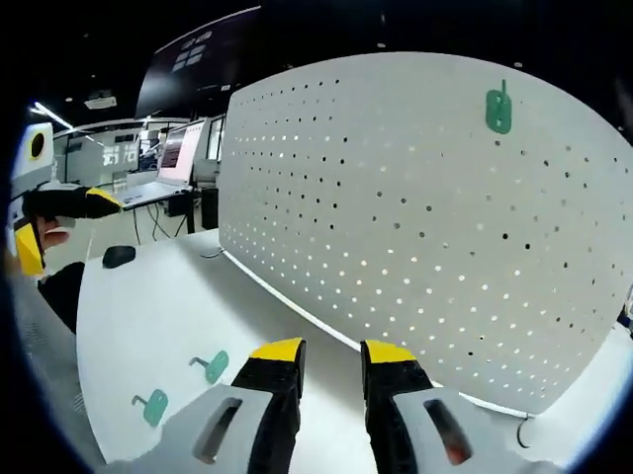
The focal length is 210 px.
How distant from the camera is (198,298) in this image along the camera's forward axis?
29.1cm

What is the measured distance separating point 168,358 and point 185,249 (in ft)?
1.075

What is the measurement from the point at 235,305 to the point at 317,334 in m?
0.139

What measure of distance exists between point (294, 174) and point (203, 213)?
108.11 inches

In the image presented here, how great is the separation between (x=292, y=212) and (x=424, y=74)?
23.7 centimetres

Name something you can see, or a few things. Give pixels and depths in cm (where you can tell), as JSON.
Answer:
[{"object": "laptop", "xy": [163, 169], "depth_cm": 63.3}, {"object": "dark mouse", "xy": [120, 256]}, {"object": "pegboard", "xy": [416, 217], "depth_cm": 18.3}]

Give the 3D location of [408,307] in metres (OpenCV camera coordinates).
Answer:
(0.085, 0.070, 0.205)

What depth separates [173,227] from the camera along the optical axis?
2.355m

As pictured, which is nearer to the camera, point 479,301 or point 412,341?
point 479,301

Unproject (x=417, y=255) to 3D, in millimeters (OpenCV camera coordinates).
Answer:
(86, 12, 190)

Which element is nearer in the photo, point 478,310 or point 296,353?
point 296,353

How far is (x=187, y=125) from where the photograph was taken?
1.855ft

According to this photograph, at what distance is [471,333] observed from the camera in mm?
164

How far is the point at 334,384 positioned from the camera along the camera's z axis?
0.663 ft

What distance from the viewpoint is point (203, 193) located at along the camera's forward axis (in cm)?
234.1

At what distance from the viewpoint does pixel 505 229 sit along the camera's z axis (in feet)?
0.434

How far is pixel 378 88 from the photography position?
0.171 meters
